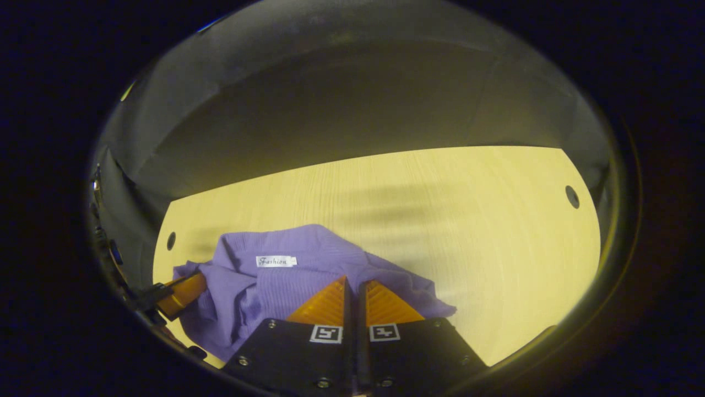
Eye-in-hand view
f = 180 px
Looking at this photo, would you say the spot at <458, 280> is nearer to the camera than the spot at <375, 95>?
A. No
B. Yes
B
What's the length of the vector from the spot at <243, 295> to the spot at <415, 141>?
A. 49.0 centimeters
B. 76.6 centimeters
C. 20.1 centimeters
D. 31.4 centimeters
D
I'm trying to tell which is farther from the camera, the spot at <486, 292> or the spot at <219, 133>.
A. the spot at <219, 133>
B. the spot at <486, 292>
A
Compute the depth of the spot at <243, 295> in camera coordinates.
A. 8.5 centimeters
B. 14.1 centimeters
B
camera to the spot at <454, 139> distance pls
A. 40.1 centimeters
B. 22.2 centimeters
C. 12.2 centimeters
B
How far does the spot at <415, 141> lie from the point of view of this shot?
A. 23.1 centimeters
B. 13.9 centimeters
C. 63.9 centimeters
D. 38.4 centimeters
A
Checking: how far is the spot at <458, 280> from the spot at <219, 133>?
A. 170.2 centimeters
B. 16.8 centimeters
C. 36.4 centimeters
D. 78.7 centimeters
C
